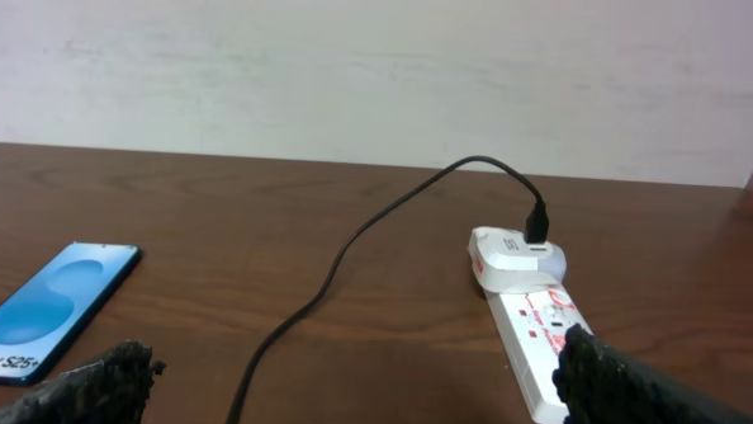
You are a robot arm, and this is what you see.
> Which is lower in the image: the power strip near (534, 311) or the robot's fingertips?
the robot's fingertips
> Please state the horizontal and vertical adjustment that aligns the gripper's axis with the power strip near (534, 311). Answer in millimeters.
146 millimeters right, then 120 millimeters down
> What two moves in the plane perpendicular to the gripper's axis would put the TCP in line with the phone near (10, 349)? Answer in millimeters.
237 millimeters left, then 128 millimeters down
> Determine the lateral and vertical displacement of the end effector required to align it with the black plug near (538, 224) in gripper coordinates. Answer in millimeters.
163 millimeters right, then 71 millimeters down
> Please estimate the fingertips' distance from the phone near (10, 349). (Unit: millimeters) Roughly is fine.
309 millimeters
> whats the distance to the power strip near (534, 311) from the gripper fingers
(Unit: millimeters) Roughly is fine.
268 millimeters
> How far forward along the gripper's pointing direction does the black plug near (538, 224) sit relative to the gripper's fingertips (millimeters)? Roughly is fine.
246 millimeters
